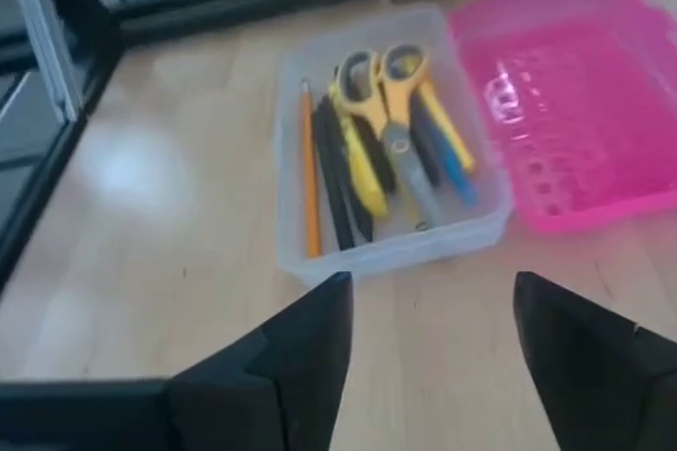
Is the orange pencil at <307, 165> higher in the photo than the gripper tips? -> yes
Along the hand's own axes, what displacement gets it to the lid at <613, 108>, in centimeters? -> 12.9 to the right, 2.9 up, 19.0 forward
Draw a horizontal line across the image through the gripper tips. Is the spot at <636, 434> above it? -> no
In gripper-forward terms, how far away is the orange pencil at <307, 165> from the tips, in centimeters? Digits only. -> 19.7
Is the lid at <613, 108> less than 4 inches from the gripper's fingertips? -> no
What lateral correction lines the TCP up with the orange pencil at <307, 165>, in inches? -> 3.1 to the left
